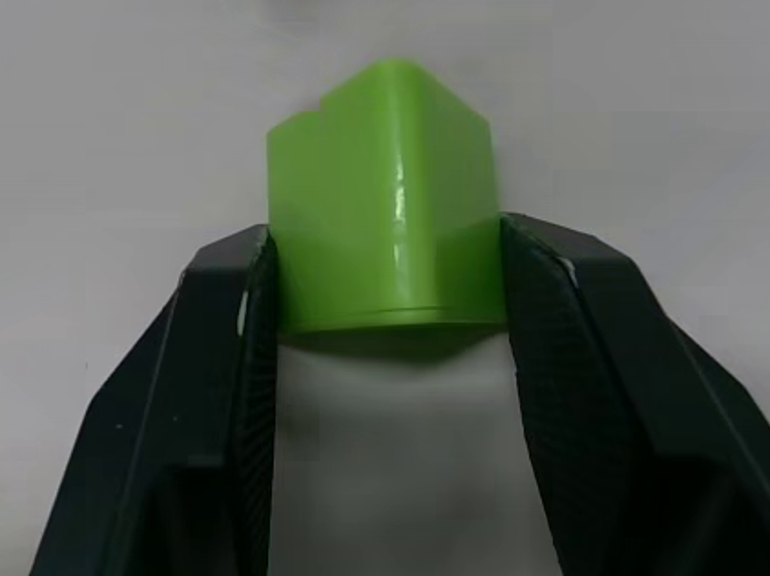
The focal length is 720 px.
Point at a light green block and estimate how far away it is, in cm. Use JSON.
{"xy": [384, 201], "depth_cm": 8.2}
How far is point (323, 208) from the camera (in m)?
0.088
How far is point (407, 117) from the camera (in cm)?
8.3
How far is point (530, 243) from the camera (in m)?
0.084
